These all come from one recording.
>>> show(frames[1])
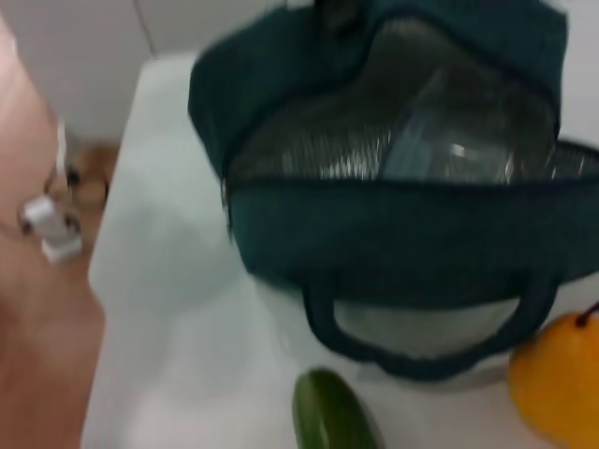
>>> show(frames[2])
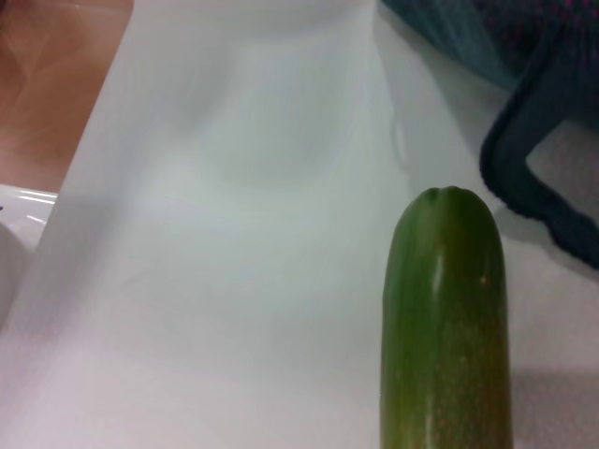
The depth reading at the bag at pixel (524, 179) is 17 cm.
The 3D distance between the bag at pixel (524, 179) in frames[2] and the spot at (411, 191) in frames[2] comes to 6 cm.
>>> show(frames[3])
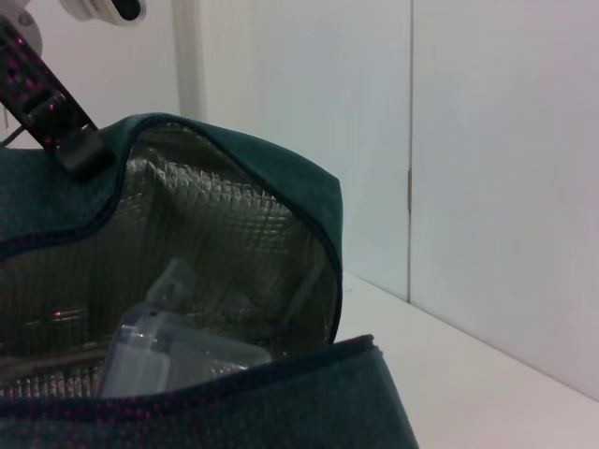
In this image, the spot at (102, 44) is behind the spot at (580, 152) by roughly 82 cm.
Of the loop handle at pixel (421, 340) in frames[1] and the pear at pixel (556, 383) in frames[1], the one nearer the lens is the pear.
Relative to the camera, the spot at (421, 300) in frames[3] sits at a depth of 59 cm.
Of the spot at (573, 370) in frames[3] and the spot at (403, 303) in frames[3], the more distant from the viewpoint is the spot at (403, 303) in frames[3].
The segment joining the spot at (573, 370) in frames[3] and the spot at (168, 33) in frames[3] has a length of 108 cm.
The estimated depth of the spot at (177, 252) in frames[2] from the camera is 21 cm.
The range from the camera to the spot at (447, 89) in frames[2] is 24 cm.
